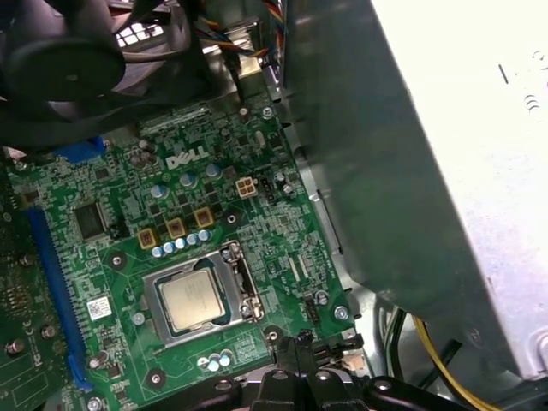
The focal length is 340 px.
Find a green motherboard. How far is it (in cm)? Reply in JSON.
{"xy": [185, 231], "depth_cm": 20.4}
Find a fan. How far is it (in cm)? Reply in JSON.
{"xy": [71, 87], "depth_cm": 12.3}
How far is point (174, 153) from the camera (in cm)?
21.5
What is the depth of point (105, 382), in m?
0.203
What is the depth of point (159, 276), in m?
0.205
